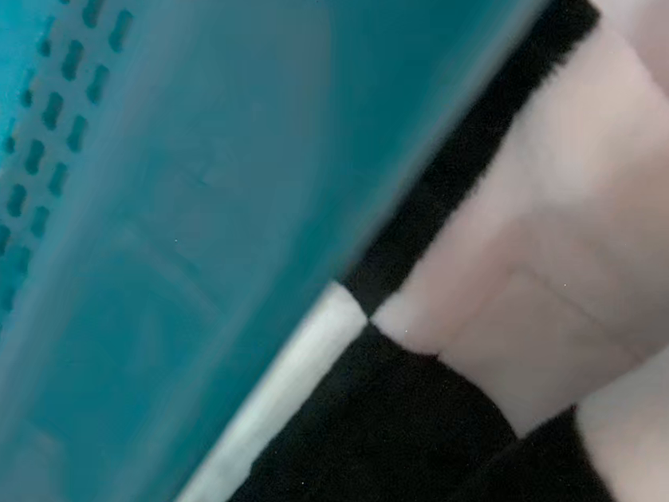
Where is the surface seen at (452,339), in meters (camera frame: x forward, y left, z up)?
(0.131, -0.030, -0.021)

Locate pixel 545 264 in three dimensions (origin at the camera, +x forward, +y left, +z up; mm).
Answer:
(116, -48, -3)

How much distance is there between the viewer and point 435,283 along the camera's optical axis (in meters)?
0.124

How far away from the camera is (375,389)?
13.9cm

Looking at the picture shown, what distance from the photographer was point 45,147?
18.8 centimetres

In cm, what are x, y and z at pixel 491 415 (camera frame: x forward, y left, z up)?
(13.2, -4.1, -4.0)

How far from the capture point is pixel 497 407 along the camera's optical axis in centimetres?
13.1

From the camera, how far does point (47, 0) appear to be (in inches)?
6.93

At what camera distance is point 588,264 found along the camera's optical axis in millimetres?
111

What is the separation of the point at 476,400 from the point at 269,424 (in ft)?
0.188

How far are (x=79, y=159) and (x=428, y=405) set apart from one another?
4.85 inches

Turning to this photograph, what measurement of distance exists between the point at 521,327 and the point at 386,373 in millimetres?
36

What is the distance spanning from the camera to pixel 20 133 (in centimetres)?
19.1

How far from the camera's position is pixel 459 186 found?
0.113m

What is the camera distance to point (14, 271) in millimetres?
204

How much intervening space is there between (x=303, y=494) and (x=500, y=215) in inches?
3.70
